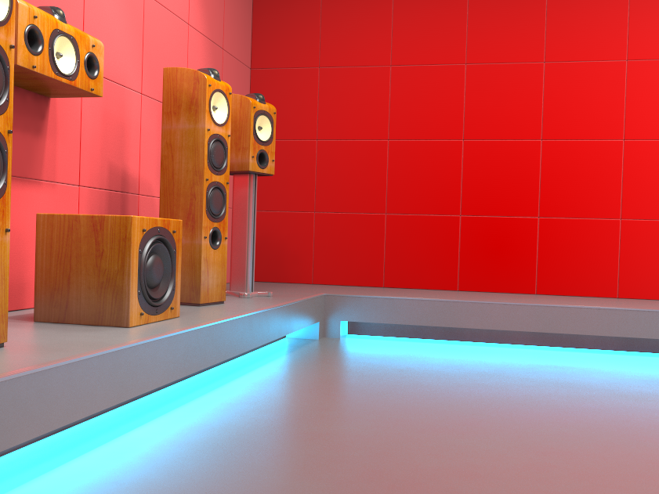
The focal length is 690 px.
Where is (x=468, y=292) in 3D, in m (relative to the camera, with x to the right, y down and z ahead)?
(0.91, 0.30, 4.48)

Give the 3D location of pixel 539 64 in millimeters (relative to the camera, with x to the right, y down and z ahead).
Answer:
(1354, -1177, 4458)

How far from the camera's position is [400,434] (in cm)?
198

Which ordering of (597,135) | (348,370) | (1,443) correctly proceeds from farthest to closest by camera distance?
(597,135)
(348,370)
(1,443)

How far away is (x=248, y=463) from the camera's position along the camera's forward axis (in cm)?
169

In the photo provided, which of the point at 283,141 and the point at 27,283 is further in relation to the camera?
the point at 283,141

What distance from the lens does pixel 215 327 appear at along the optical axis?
246cm

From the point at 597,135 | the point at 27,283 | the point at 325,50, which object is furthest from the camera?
the point at 325,50

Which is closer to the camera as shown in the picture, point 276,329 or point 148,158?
point 276,329

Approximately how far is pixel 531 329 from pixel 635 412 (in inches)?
54.4

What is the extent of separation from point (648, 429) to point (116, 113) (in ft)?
8.44

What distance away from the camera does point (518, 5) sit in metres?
4.49

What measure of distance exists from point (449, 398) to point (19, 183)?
5.82 ft

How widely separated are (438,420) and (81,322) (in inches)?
46.9

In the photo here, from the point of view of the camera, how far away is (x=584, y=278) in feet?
14.4

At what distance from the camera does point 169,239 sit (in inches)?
97.8

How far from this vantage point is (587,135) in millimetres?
4384

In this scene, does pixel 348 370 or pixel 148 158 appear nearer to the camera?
pixel 348 370

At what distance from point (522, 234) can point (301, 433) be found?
2.91m

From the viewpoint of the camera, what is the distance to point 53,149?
2.82 meters

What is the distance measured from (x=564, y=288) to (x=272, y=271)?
1.97m

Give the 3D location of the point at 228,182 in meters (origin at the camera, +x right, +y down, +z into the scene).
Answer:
(-0.46, -0.29, 3.16)

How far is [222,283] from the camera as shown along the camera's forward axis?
10.4ft
